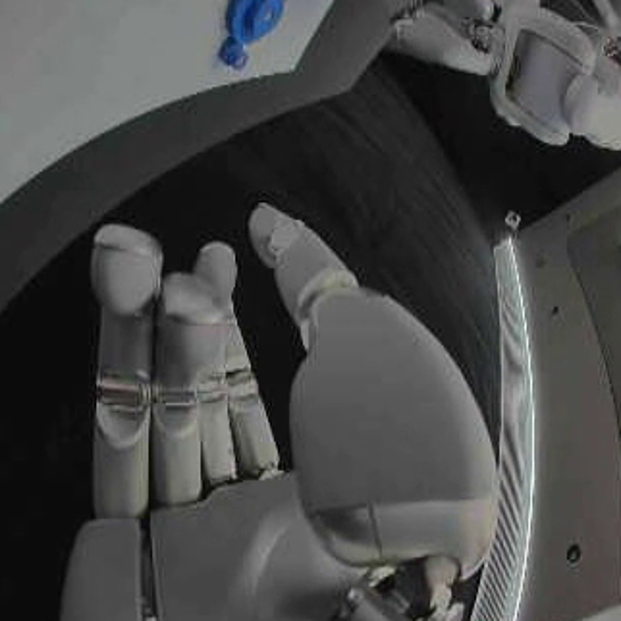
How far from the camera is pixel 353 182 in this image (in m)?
1.112

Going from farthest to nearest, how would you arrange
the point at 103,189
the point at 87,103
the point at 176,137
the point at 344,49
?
the point at 344,49, the point at 176,137, the point at 103,189, the point at 87,103

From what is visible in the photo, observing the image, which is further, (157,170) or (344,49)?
(344,49)

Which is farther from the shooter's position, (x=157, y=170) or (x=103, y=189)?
(x=157, y=170)

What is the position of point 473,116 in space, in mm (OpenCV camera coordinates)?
(1674, -1561, 2106)

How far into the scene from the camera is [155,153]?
8.63 inches

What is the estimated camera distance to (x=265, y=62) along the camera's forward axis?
0.816ft

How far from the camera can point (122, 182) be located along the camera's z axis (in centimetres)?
20.2

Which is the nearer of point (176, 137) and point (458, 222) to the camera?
point (176, 137)

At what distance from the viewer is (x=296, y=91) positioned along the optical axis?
15.56 inches

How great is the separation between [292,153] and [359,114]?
0.713 m

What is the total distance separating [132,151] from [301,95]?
0.348 m

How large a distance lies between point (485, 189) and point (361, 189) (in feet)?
7.249

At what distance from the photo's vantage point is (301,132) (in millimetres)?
992

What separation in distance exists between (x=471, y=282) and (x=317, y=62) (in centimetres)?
184.0

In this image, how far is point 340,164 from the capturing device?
108.7 cm

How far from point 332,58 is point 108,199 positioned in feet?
1.374

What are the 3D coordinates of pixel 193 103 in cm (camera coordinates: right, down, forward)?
(-11.2, -16.9, 21.5)

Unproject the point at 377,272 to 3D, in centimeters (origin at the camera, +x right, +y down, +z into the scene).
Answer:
(27.1, -12.3, 104.7)

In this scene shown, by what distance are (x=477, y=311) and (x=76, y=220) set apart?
2.093 m

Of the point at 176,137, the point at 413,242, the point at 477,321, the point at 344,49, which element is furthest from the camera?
the point at 477,321

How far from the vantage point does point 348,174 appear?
1.105m

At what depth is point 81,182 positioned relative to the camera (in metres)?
0.152
